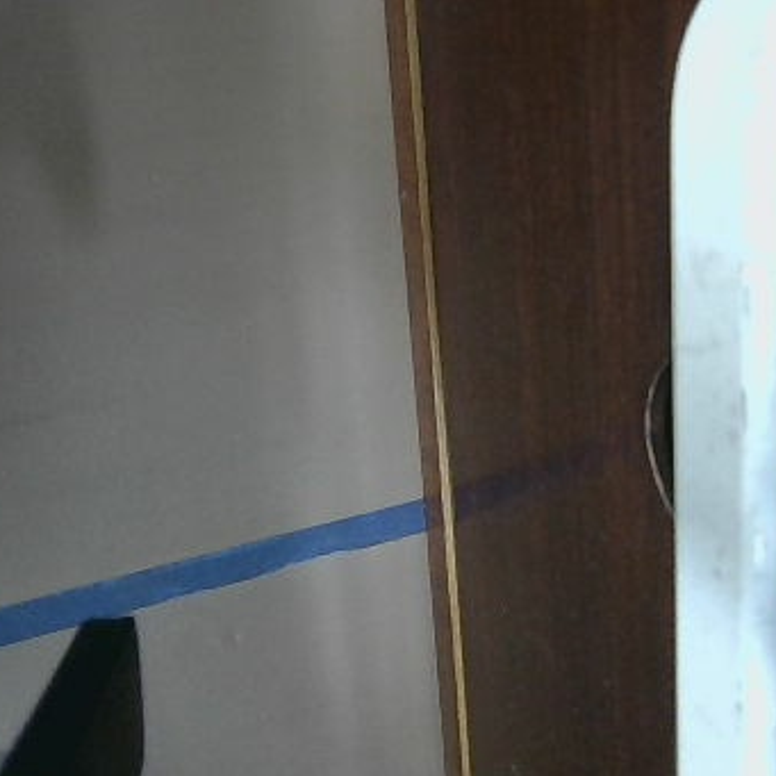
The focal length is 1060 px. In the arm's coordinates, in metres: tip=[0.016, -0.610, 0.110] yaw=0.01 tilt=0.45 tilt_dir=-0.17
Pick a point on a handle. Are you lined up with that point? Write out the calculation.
Handle: at (763, 19)
Spot straight below the gripper: (229, 412)
Gap right in the image ≈ 0.012 m
Gap up in the image ≈ 0.089 m
Image right, in the arm's axes = (cos(yaw), sin(yaw)) = (cos(0.01), sin(0.01)) = (1.000, 0.010)
Image up, in the arm's axes = (-sin(yaw), cos(yaw)) = (-0.010, 1.000)
Move = gap right × image right + gap up × image up = 0.012 × (1.000, 0.010) + 0.089 × (-0.010, 1.000) = (0.011, 0.089) m
New position = tip + move = (0.016, -0.610) + (0.011, 0.089) = (0.027, -0.521) m
Length of the move = √(0.011² + 0.089²) = 0.090 m
Lined up (within 0.02 m)? 0.090 ≥ 0.02, so no
